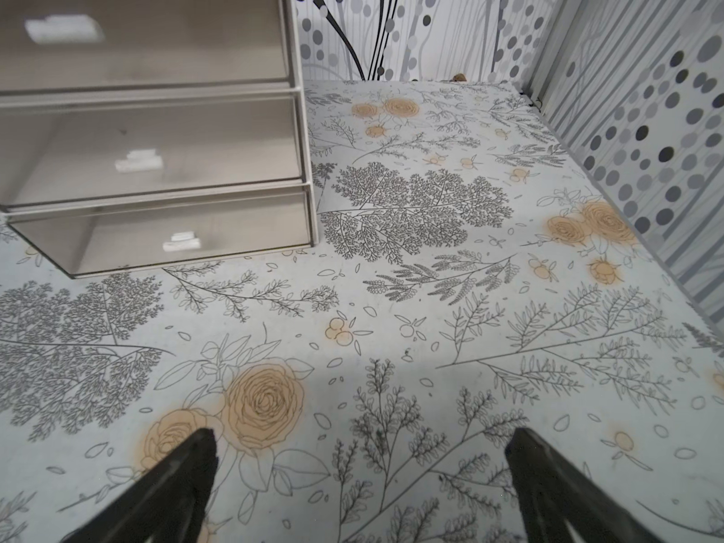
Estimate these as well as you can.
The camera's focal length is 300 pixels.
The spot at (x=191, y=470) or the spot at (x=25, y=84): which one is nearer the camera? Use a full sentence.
Of the spot at (x=191, y=470) and the spot at (x=25, y=84), the shallower in depth is the spot at (x=191, y=470).

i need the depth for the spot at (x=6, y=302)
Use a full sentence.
From where the picture was taken, the spot at (x=6, y=302) is about 17.8 centimetres away.

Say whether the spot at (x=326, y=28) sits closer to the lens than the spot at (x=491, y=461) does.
No

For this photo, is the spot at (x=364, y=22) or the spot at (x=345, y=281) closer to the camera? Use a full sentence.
Comparing the spot at (x=364, y=22) and the spot at (x=345, y=281), the smaller distance from the camera belongs to the spot at (x=345, y=281).

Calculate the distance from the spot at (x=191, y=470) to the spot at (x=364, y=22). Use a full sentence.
The actual distance between the spot at (x=191, y=470) and the spot at (x=364, y=22) is close to 43.3 centimetres.

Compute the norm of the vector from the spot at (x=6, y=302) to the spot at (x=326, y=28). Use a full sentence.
The vector from the spot at (x=6, y=302) to the spot at (x=326, y=28) has a length of 37.8 centimetres.

